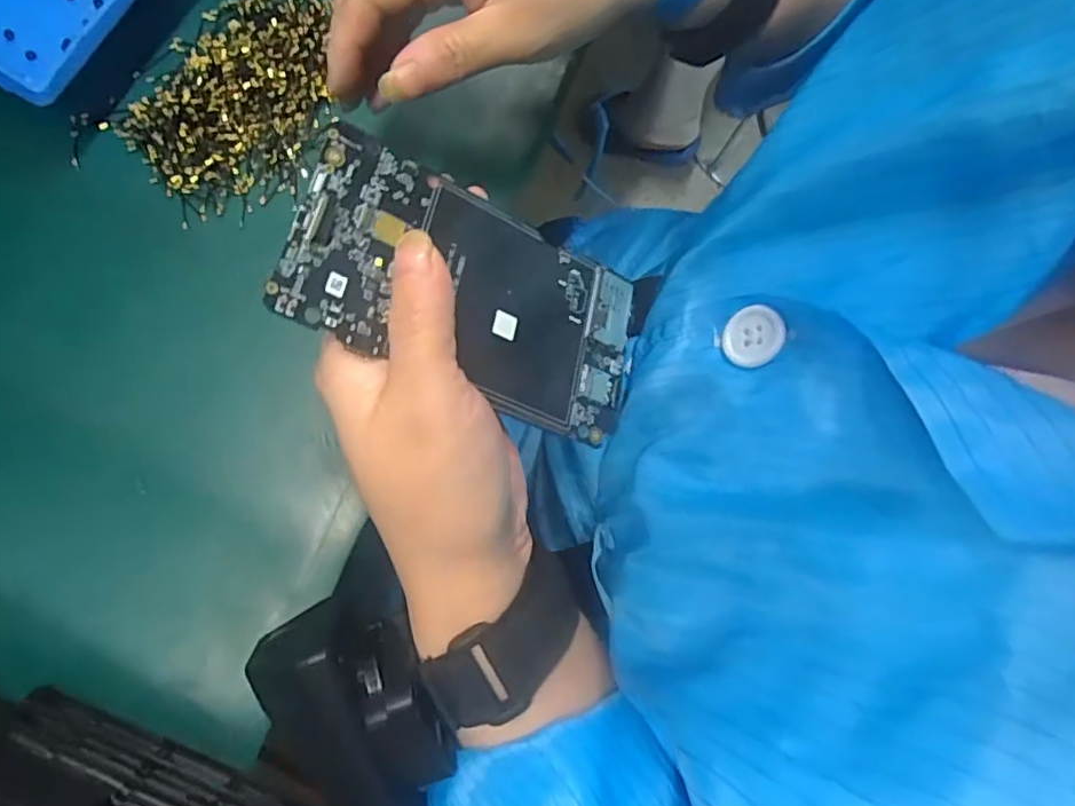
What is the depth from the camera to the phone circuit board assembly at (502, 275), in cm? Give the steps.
Edges: (296, 213), (627, 373)
Physical size across the view ≈ 12.0 cm
Size in pixels = sqrt((627 - 296)^2 + (373 - 213)^2) = 368 px
Focal length ≈ 660 px
Depth = focal length * physical size / size in pixels = 660 * 12.0 / 368 = 21.5 cm
